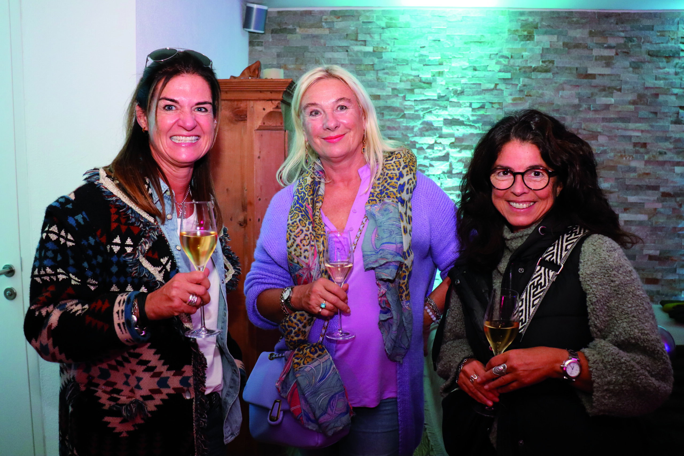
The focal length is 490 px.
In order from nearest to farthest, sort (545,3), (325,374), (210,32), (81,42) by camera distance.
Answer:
(325,374) → (81,42) → (210,32) → (545,3)

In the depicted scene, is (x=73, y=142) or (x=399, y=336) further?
(x=73, y=142)

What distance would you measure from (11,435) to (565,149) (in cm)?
257

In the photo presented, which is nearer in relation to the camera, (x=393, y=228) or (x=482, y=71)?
(x=393, y=228)

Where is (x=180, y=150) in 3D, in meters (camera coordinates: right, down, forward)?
(-0.48, -0.23, 1.45)

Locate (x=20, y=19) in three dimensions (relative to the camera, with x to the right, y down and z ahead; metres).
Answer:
(-1.35, -0.88, 2.05)

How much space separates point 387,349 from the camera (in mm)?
1611

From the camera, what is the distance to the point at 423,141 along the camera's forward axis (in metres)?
4.59

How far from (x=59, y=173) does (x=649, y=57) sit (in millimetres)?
4862

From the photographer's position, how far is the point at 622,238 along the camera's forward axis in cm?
140

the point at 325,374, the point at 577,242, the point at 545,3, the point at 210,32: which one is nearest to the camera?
the point at 577,242

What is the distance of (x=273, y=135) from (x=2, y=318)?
1.63m

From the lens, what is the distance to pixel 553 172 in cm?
145

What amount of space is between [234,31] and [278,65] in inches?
22.0

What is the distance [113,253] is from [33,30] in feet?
4.53

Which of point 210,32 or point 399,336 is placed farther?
point 210,32

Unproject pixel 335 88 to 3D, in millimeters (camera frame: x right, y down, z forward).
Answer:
(-24, -514, 1788)

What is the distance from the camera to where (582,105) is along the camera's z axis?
14.8 feet

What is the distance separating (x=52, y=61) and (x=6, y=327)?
3.94 feet

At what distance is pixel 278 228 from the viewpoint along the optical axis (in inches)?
72.3

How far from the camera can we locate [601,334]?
1.26m

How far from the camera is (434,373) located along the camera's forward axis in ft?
10.4

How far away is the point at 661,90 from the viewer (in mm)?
4477
